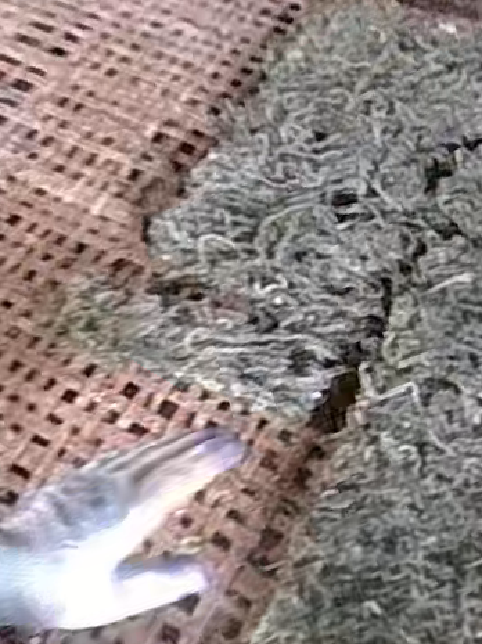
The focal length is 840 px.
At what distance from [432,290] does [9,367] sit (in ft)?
1.109

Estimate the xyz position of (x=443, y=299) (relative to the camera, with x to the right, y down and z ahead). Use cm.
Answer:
(15.7, -1.8, 66.5)

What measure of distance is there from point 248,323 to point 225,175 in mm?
157

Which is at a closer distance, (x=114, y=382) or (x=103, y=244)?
(x=114, y=382)

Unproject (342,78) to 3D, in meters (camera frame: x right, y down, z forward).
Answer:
(0.101, -0.241, 0.824)

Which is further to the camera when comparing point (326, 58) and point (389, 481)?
point (326, 58)

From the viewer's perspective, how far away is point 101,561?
459mm

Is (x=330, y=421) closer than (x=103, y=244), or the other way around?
(x=330, y=421)

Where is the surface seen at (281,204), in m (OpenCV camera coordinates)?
(0.035, -0.102, 0.726)

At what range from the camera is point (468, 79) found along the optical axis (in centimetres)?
81.9

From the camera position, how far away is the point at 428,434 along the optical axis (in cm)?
60.8

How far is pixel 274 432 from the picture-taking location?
0.623 meters

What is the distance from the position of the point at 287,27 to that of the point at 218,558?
22.55 inches

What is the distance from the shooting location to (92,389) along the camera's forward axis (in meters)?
0.648

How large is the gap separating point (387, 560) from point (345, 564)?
2.8cm

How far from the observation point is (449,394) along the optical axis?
2.056ft

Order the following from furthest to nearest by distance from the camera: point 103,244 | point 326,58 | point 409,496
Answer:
1. point 326,58
2. point 103,244
3. point 409,496

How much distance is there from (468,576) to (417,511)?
49mm

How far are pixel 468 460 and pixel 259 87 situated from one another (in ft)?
1.361

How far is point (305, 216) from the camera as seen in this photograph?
716 millimetres

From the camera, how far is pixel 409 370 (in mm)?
632

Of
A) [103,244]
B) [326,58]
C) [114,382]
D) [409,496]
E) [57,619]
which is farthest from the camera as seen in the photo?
[326,58]

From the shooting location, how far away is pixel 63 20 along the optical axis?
894mm
